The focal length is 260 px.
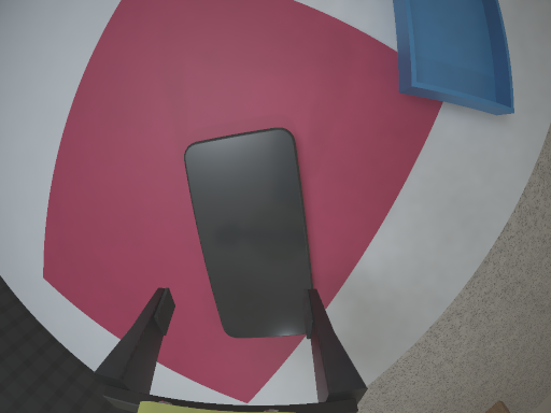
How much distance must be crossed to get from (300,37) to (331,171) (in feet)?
0.30

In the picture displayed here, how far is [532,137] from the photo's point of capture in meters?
0.14

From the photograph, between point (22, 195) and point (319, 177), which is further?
point (22, 195)

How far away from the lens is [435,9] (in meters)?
0.13

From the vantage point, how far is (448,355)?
4.019 feet

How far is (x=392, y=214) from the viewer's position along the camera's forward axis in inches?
6.52

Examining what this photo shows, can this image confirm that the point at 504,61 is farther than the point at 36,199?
No

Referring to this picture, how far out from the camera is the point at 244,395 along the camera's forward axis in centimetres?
20.9

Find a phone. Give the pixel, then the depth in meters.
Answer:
(252, 230), 0.163 meters

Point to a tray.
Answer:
(454,53)

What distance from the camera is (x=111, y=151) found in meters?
0.17

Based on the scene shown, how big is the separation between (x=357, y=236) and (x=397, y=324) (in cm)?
9.0

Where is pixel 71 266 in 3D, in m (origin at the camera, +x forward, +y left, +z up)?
(0.194, 0.197, -0.058)

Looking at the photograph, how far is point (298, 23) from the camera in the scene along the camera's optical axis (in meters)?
0.14

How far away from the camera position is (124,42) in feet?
0.49

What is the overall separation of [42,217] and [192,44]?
0.22m

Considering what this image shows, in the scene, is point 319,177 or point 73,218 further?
point 73,218

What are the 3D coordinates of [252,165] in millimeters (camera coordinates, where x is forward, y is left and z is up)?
(155, 14, 25)

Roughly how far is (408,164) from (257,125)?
10.1 cm
